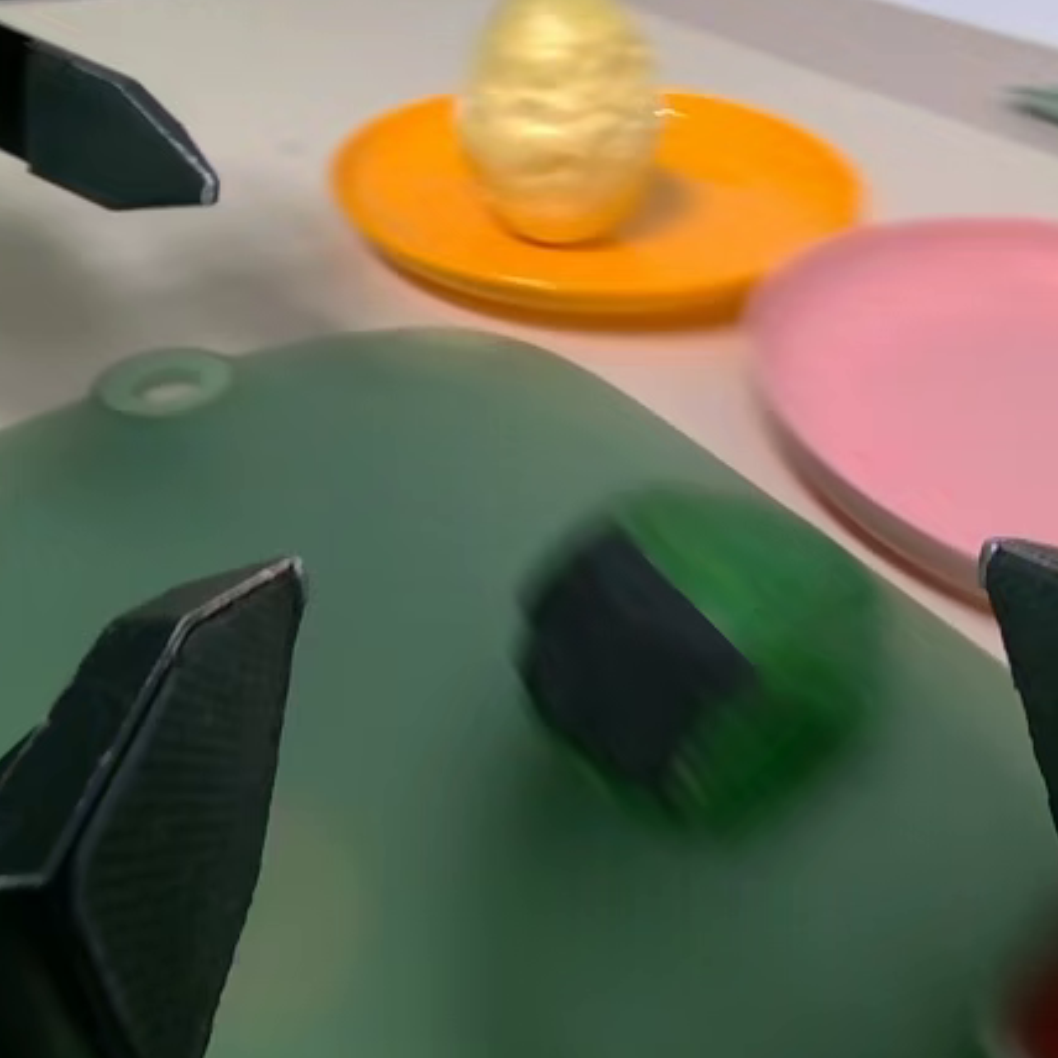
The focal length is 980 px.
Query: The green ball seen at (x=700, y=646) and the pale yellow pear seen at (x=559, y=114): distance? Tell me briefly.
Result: Roughly 0.225 m in a straight line.
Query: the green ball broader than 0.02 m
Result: yes
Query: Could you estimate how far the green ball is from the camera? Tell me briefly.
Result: Roughly 0.146 m.
